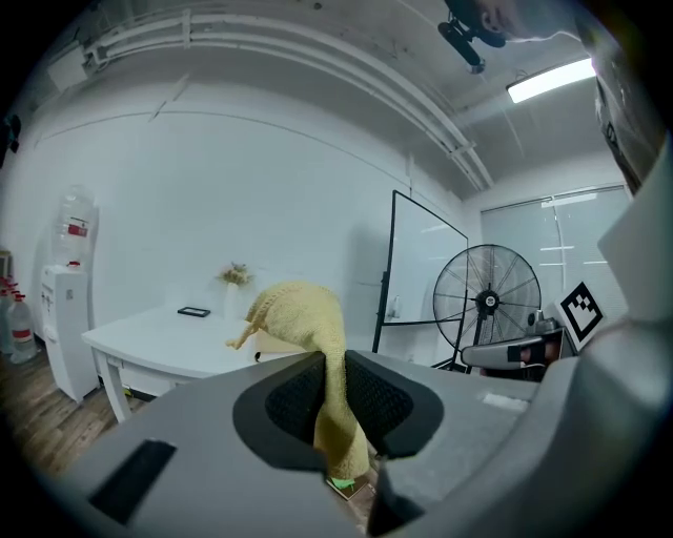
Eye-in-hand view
Operator: Tell me if the surface at (367, 240) is beyond 500 millimetres from the camera. (yes/no)
Robot: yes
Operator: I'd like the distance from the camera to the surface at (378, 267). No need to be exact.
Robot: 1319 millimetres
Operator: The cloth at (305, 326) or the surface at (279, 227), which one's closer?
Robot: the cloth at (305, 326)
Operator: From the surface at (378, 267), how far is the cloth at (305, 326)? No need to be exact.
Robot: 1268 millimetres
Operator: 2400 millimetres — is the surface at (304, 250) closer than that to the camera? (yes/no)
Robot: yes
